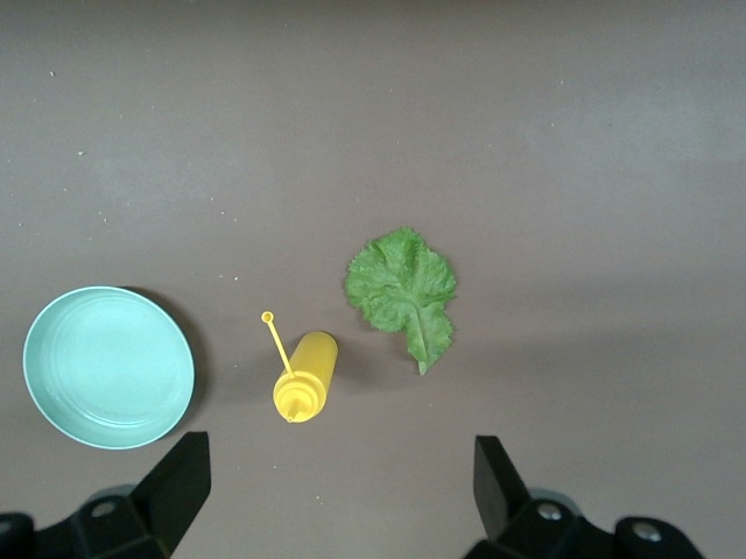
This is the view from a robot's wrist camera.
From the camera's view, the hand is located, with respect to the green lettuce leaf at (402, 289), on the left.
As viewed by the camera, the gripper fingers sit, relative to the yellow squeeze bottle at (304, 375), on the right.
